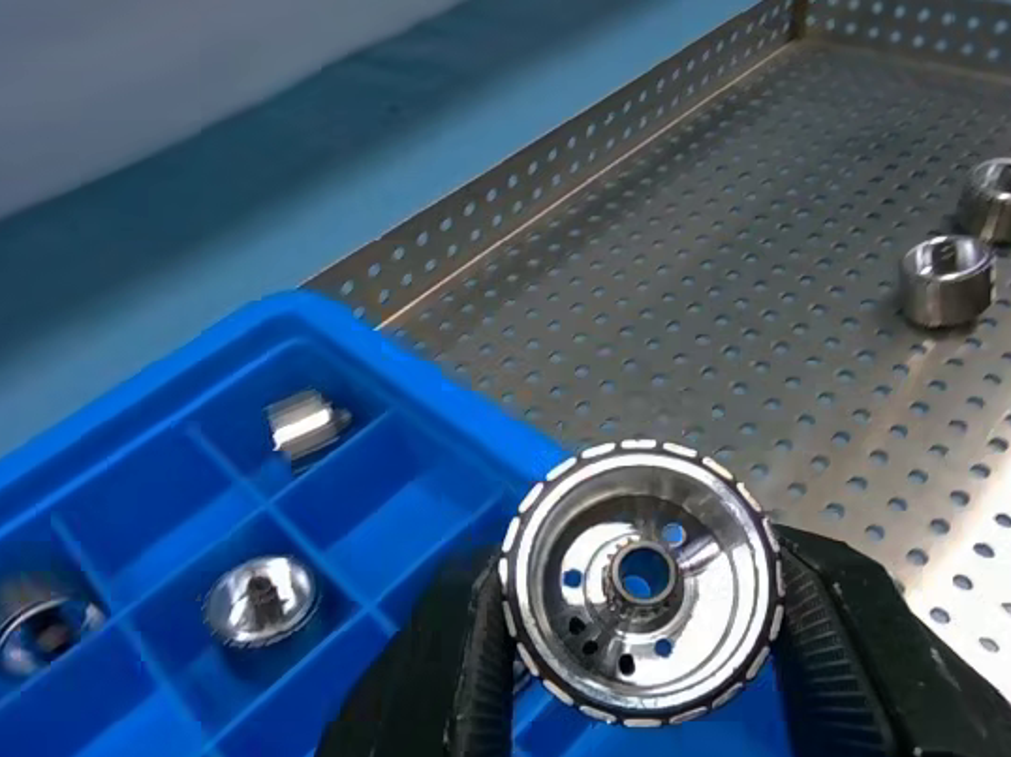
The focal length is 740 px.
gripper aperture needed for the metal roller at 639,568? Reply in plain English.
Answer: About 1.3 inches across.
